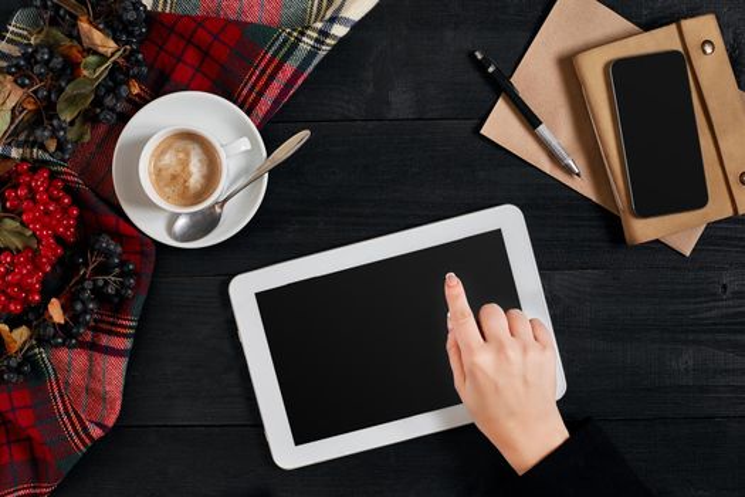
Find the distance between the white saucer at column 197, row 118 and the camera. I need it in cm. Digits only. 105.0
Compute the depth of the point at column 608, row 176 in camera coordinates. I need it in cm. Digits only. 107.3
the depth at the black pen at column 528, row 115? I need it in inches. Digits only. 42.1
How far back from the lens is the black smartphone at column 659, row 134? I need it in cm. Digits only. 106.0
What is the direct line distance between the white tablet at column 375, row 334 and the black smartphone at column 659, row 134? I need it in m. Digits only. 0.293
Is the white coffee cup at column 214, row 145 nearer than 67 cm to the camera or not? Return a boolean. False
